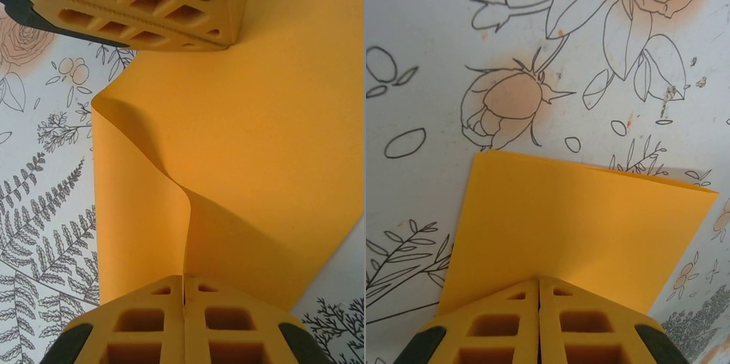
To line the gripper up with the sheet at x=582, y=228 in its own frame, it must move 2.1 cm up.
The lateral offset of the sheet at x=582, y=228 from the gripper fingertips is 1.3 cm right.
The axial distance from the jaws to the sheet at x=582, y=228 is 0.5 cm.
